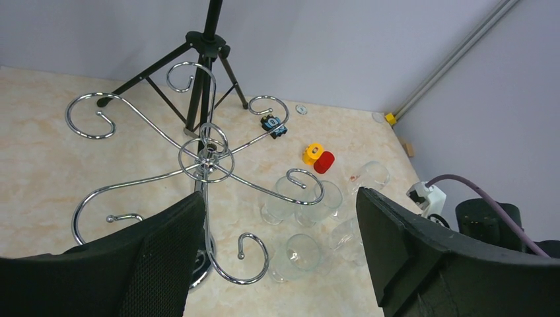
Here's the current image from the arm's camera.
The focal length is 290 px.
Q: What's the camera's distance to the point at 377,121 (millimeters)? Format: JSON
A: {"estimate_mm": 1039}
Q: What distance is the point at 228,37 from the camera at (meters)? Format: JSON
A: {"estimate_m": 0.687}
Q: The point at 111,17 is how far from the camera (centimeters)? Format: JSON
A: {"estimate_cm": 58.3}
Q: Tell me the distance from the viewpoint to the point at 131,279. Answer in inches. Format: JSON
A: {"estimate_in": 2.9}
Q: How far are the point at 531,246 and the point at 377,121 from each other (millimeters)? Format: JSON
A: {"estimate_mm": 731}
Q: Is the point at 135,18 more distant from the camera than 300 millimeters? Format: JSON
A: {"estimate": true}
